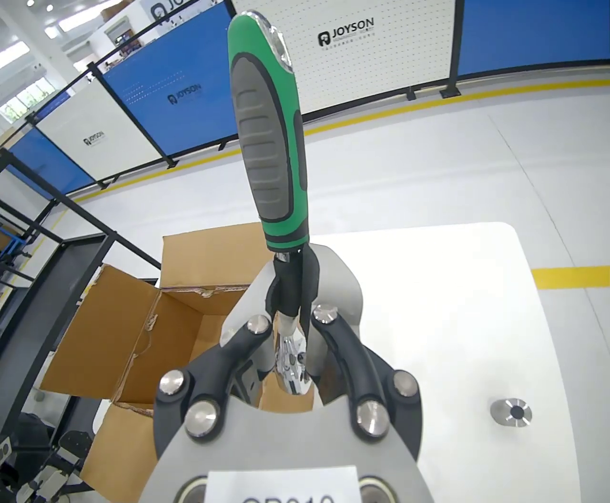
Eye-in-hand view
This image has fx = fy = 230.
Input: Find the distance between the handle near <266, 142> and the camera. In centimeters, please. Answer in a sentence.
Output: The range from the camera to the handle near <266, 142> is 8.4 centimetres.
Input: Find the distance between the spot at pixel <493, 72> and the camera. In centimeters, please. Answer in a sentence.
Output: The range from the camera to the spot at pixel <493, 72> is 158.5 centimetres.
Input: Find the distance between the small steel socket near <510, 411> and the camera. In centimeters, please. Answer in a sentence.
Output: The range from the camera to the small steel socket near <510, 411> is 30.8 centimetres.
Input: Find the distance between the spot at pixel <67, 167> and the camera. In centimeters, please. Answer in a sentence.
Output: The range from the camera to the spot at pixel <67, 167> is 275.5 centimetres.
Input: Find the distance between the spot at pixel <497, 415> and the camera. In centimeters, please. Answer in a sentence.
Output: The range from the camera to the spot at pixel <497, 415> is 32.7 centimetres.
